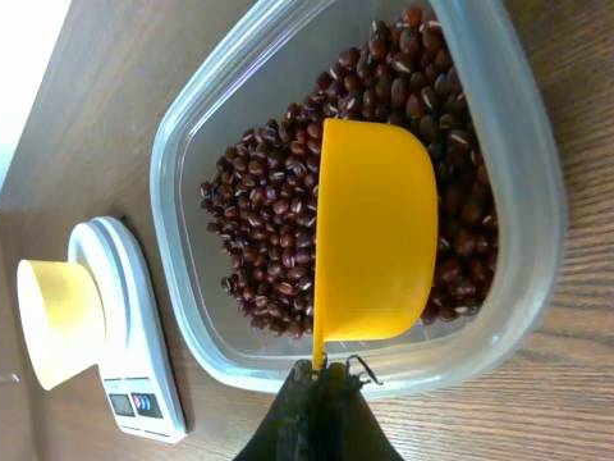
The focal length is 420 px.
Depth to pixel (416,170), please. about 100 millimeters
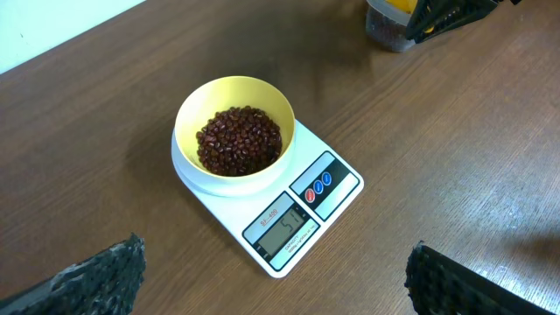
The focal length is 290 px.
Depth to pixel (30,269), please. about 297 millimeters
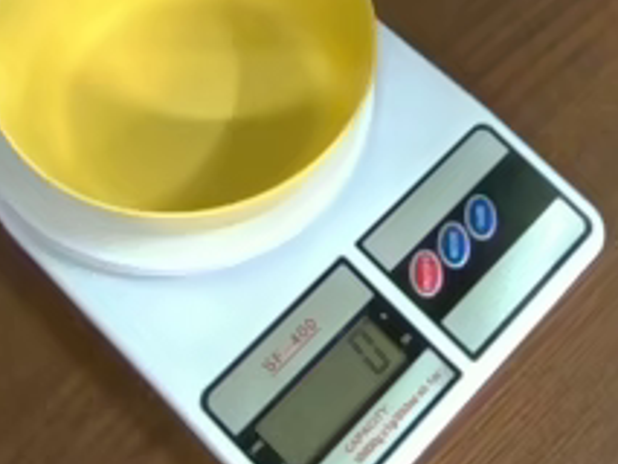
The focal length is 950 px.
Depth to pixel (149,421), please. about 325 millimeters
